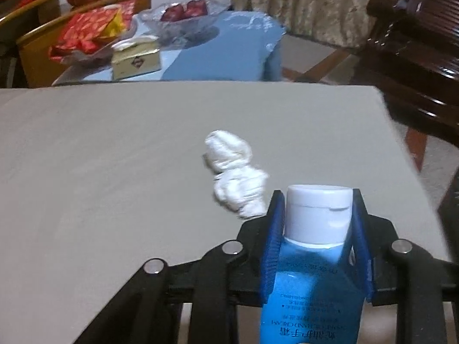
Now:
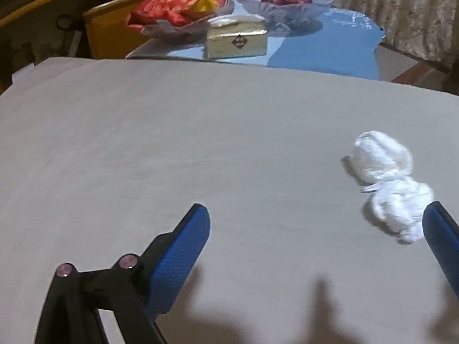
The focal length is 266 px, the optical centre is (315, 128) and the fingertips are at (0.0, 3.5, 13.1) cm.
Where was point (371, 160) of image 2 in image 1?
[216, 154]
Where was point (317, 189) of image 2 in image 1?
[180, 180]
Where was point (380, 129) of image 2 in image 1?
[225, 128]
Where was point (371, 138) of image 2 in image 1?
[215, 136]
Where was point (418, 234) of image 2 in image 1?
[252, 211]
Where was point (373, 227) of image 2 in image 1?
[219, 207]
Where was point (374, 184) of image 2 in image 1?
[222, 173]
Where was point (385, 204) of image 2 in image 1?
[223, 188]
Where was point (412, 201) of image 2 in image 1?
[243, 184]
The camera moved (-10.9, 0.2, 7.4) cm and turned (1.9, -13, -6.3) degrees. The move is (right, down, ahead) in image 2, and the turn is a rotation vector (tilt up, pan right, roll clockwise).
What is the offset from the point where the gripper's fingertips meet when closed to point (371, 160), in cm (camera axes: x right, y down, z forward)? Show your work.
Same point in image 1: (216, 154)
Lens distortion: too large to triangulate
Estimated depth ~ 26.0 cm
Right of the camera = (x - centre x) * depth / focal length = (371 - 315) * 26.0 / 266 = 5.5 cm
Down from the camera = (y - centre y) * depth / focal length = (160 - 128) * 26.0 / 266 = 3.1 cm
Offset = (right, down, depth) - fingertips = (5.5, 3.1, 26.0) - (0.0, 3.5, 13.1) = (5.5, -0.4, 12.9) cm
Between the fingers? no
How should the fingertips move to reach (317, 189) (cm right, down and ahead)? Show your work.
Same point in image 1: (180, 180)
Lens distortion: too large to triangulate
Estimated depth ~ 26.6 cm
Right of the camera = (x - centre x) * depth / focal length = (317 - 315) * 26.6 / 266 = 0.2 cm
Down from the camera = (y - centre y) * depth / focal length = (189 - 128) * 26.6 / 266 = 6.1 cm
Offset = (right, down, depth) - fingertips = (0.2, 6.1, 26.6) - (0.0, 3.5, 13.1) = (0.2, 2.6, 13.5) cm
Between the fingers? no
